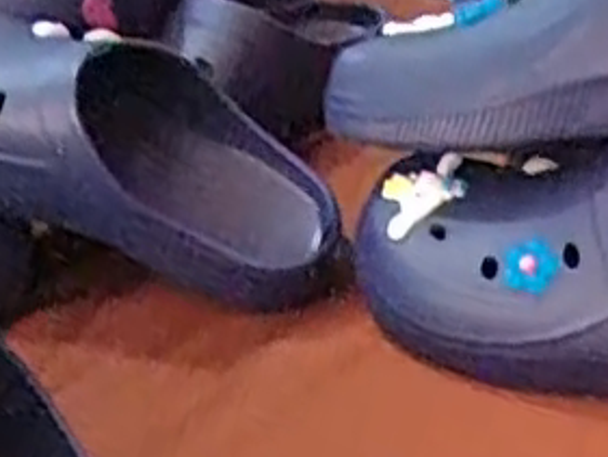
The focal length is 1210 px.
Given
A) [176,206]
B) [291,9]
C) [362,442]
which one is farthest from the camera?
[291,9]

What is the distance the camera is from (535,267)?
550 millimetres

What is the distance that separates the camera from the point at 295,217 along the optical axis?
649 millimetres

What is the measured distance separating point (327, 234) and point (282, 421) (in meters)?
0.129

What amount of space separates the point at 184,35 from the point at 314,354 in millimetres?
252

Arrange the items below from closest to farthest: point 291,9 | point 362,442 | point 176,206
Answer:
point 362,442, point 176,206, point 291,9

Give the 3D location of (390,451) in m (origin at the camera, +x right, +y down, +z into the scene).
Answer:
(0.038, 0.098, 0.530)

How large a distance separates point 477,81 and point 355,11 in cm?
30.6

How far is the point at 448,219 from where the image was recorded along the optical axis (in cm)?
59.4

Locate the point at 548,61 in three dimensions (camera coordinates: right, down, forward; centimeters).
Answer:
(10.9, -7.4, 53.8)

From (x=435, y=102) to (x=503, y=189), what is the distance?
0.182 ft

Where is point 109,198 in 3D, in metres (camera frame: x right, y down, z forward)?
(-0.098, -0.015, 0.611)

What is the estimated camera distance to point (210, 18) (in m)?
0.745

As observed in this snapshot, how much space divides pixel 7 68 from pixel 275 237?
0.535 feet

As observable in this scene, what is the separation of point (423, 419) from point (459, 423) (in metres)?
0.017

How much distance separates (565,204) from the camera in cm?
55.9

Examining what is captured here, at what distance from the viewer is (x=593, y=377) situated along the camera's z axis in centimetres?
54.3

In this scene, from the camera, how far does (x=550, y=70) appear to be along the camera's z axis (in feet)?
1.759

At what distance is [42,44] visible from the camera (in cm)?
65.4

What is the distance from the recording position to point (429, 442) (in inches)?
21.03

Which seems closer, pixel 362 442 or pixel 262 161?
pixel 362 442

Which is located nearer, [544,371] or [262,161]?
[544,371]

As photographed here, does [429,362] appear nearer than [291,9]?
Yes
